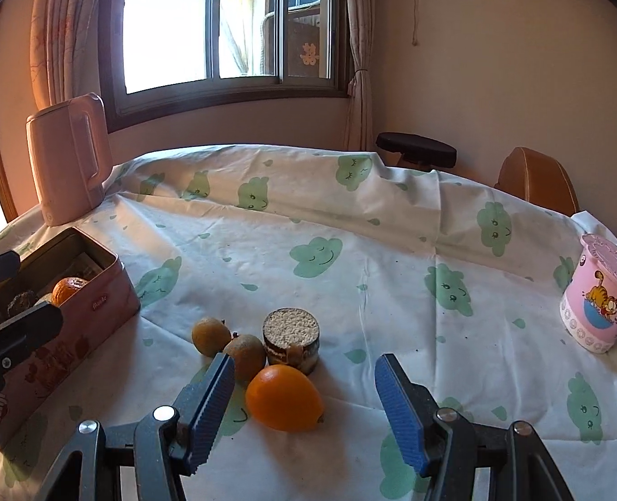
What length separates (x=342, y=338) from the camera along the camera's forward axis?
0.175m

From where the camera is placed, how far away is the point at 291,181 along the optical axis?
0.328m

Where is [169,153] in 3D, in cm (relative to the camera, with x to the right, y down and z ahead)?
(-23.2, -17.2, 41.1)

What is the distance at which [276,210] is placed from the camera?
12.85 inches

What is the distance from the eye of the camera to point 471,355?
0.159m

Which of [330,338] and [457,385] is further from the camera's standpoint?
[330,338]

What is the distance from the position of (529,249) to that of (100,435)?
14.43 inches

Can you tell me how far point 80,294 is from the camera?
0.143m

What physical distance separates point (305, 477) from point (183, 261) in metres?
0.209

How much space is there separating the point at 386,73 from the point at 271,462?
102.95 inches

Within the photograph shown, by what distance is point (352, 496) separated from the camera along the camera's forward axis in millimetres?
91

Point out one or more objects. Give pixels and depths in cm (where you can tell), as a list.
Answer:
- pink tin box (87,323): 14.9 cm
- round sesame-topped cake (292,339): 14.2 cm
- pink kettle (69,173)
- pink cartoon mug (602,298)

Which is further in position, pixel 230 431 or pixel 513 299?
pixel 513 299

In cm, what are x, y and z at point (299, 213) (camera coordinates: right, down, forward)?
(-1.0, -4.2, 31.6)

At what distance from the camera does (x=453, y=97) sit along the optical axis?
177.6 cm

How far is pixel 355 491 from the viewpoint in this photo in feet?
0.304

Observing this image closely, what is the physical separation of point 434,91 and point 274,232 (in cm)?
229.5

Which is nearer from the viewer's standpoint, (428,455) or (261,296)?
(428,455)
